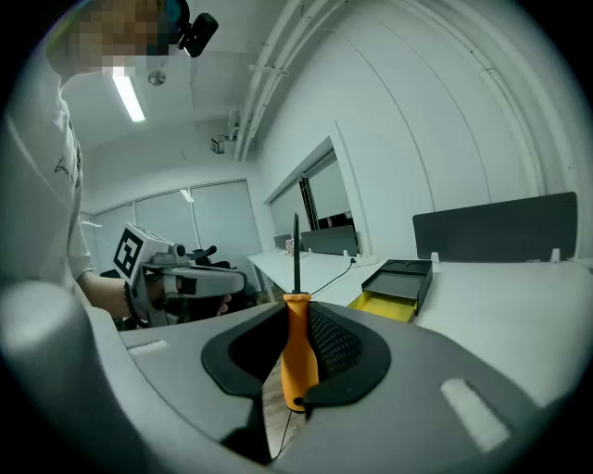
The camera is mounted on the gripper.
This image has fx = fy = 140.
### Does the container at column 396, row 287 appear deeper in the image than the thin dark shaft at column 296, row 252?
yes

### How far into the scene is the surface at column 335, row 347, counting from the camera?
6.5 cm

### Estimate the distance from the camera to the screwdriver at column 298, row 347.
9.6 cm

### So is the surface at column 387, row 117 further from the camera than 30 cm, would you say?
yes

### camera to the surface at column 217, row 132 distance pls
242.0 cm

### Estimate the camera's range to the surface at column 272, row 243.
298.0 cm

